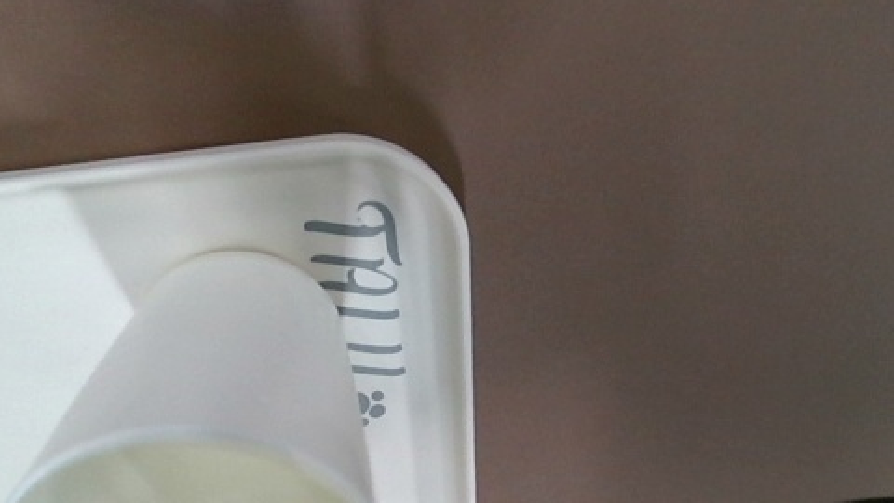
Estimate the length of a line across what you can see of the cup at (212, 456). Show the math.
Physical size ≈ 6.6 cm
Endpoints: (10, 500), (361, 424)
Size in the image = √((361 − 10)² + (500 − 424)²) = 359 px
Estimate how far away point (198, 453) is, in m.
0.179
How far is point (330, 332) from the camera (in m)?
0.180
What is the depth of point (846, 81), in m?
0.184
